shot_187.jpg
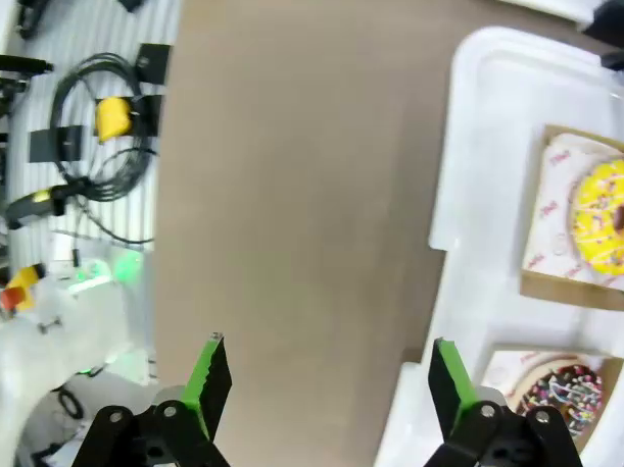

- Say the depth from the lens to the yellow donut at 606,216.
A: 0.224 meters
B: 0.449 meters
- A: 0.224 meters
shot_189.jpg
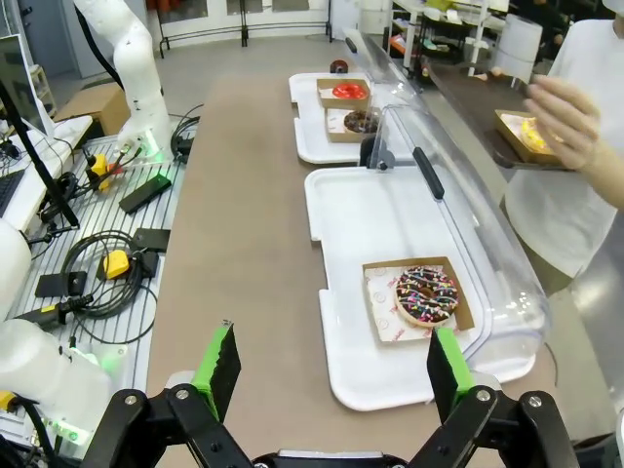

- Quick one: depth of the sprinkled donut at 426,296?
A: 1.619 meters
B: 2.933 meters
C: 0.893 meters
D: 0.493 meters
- D: 0.493 meters
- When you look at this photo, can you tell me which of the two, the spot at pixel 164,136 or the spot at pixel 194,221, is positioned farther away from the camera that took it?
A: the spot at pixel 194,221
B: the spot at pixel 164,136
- B: the spot at pixel 164,136
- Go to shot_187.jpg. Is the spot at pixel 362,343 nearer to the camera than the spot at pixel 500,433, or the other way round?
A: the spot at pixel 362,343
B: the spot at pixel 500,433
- B: the spot at pixel 500,433
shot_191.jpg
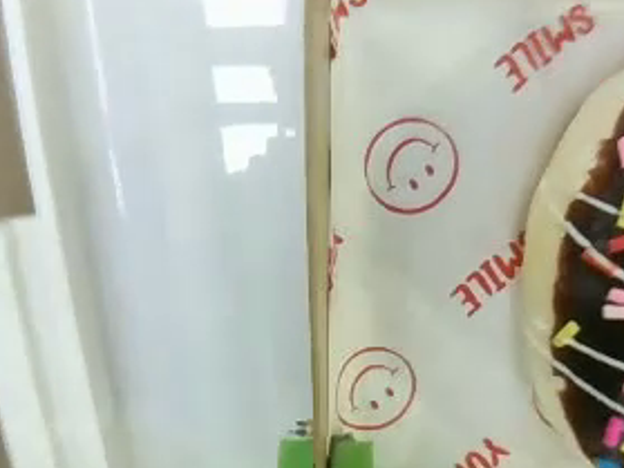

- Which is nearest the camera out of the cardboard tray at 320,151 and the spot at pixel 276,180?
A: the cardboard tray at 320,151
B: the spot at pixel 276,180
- A: the cardboard tray at 320,151
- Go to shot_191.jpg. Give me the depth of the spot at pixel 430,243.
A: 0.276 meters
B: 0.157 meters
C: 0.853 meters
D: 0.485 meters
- B: 0.157 meters
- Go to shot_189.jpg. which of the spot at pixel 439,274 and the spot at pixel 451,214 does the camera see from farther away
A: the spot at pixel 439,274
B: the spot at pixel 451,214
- A: the spot at pixel 439,274
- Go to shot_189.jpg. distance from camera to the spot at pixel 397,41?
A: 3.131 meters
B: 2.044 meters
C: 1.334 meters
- A: 3.131 meters
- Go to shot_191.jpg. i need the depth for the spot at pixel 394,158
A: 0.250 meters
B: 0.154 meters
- B: 0.154 meters
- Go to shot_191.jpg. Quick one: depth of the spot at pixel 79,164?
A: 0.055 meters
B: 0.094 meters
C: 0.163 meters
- C: 0.163 meters
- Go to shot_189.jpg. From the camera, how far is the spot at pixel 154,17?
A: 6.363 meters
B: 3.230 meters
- B: 3.230 meters
